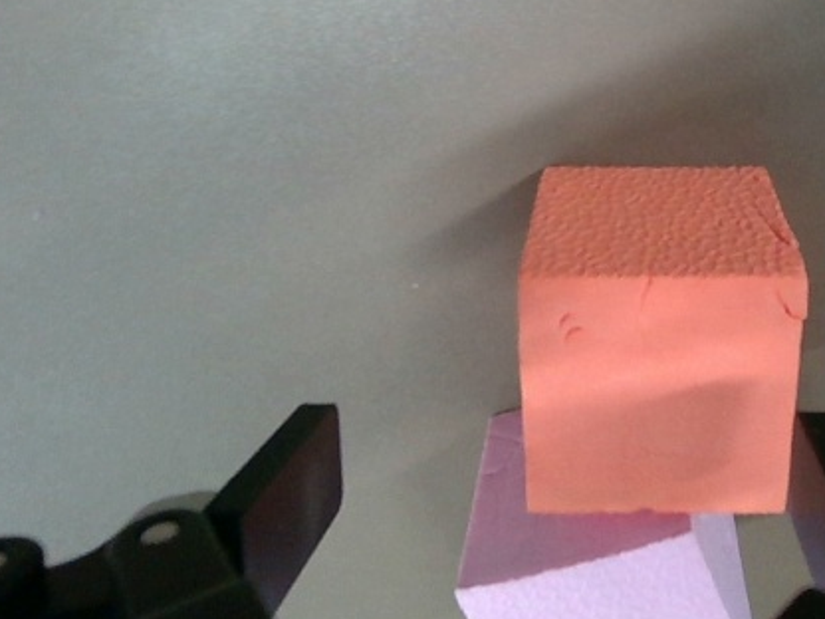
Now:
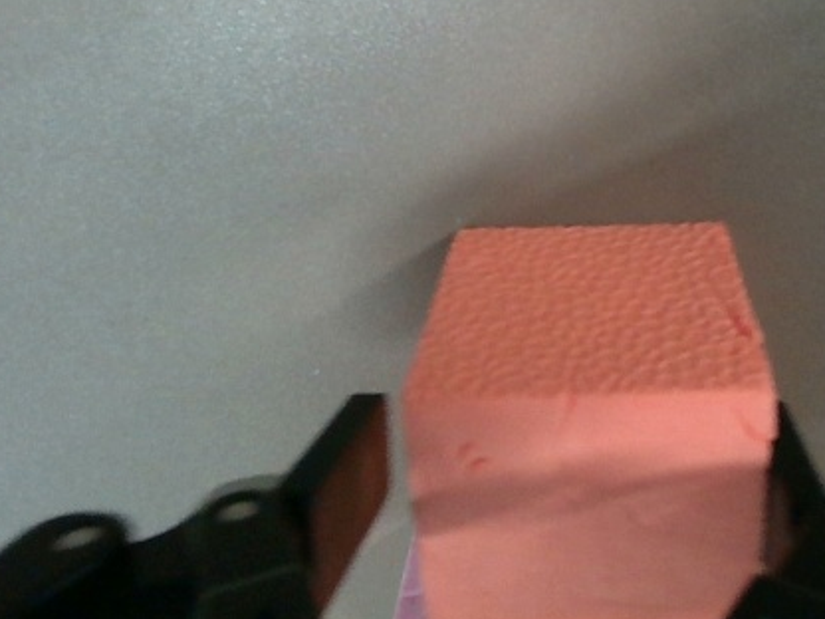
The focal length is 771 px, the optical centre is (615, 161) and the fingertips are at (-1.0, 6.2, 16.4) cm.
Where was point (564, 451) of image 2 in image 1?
[642, 322]
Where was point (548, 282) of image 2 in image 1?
[623, 204]
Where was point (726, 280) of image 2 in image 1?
[768, 206]
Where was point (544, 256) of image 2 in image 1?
[618, 187]
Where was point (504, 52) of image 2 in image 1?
[588, 19]
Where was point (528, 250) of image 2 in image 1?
[604, 183]
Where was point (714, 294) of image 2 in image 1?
[759, 215]
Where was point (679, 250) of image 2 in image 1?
[728, 185]
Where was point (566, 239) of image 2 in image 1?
[634, 175]
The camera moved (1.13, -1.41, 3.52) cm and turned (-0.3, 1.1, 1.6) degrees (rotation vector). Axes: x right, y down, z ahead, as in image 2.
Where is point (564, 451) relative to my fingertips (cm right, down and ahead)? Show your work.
Match in image 1: (642, 322)
Lens distortion: small
With the camera's turn undone = (642, 322) rotated by (0.3, -1.1, -1.6) degrees = (632, 317)
Disparity in y = 317 - 451 = -134 px
Pixels from centre = 317 - 161 = 156 px
Depth = (focal length * move down - pixels from centre * move ahead) / disparity = (771 * (-1.41) - 156 * 3.52) / (-134) = (-1087.11 - 549.12) / (-134) = -1636.23 / (-134) = 12.2 cm
Right of the camera = (x - centre x) * depth / focal length = (564 - 615) * 12.2 / 771 = -0.8 cm
Down from the camera = (y - centre y) * depth / focal length = (451 - 161) * 12.2 / 771 = 4.6 cm
Offset = (right, down, depth) - fingertips = (-0.8, 4.6, 12.2) - (-1.0, 6.2, 16.4) = (0.2, -1.6, -4.2) cm
Between the fingers? no
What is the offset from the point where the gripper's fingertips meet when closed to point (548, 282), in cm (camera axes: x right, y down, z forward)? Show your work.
Match in image 1: (623, 204)
Lens distortion: small
With the camera's turn undone = (623, 204) rotated by (0.3, -1.1, -1.6) degrees = (609, 200)
Disparity in y = 200 - 282 = -82 px
Pixels from centre = 200 - 161 = 39 px
Depth = (focal length * move down - pixels from centre * move ahead) / disparity = (771 * (-1.41) - 39 * 3.52) / (-82) = (-1087.11 - 137.28) / (-82) = -1224.39 / (-82) = 14.9 cm
Right of the camera = (x - centre x) * depth / focal length = (548 - 615) * 14.9 / 771 = -1.3 cm
Down from the camera = (y - centre y) * depth / focal length = (282 - 161) * 14.9 / 771 = 2.3 cm
Offset = (right, down, depth) - fingertips = (-1.3, 2.3, 14.9) - (-1.0, 6.2, 16.4) = (-0.3, -3.9, -1.5) cm
Between the fingers? no
